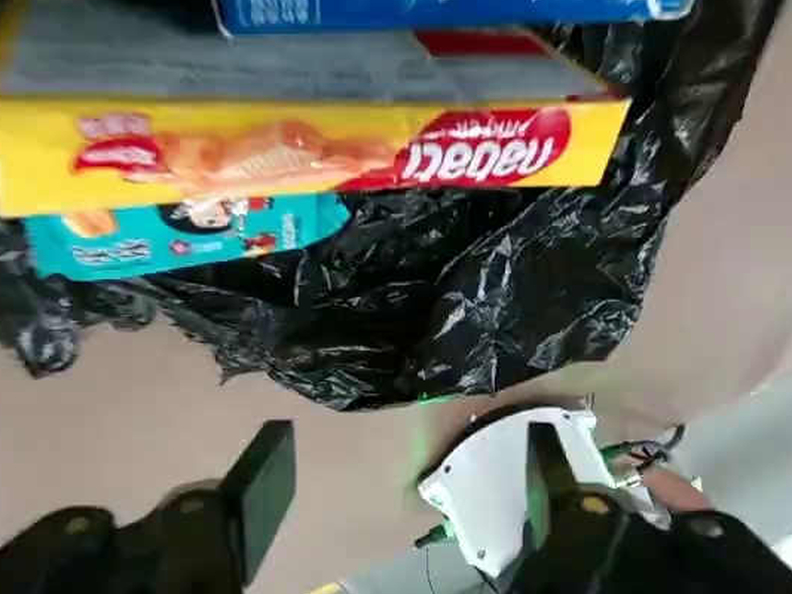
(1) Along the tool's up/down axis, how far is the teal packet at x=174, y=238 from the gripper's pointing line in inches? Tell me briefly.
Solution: Should be 1.9 inches up.
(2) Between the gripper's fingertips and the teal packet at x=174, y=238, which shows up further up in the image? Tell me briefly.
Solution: The teal packet at x=174, y=238 is further up in the image.
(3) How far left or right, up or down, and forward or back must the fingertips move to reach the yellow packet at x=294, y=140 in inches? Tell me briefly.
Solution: 1.3 inches left, 3.2 inches up and 0.6 inches forward, gripper frame.
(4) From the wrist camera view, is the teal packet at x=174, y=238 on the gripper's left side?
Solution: Yes.
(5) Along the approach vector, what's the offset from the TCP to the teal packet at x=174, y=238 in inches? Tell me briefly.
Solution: Roughly 3.5 inches ahead of the tips.
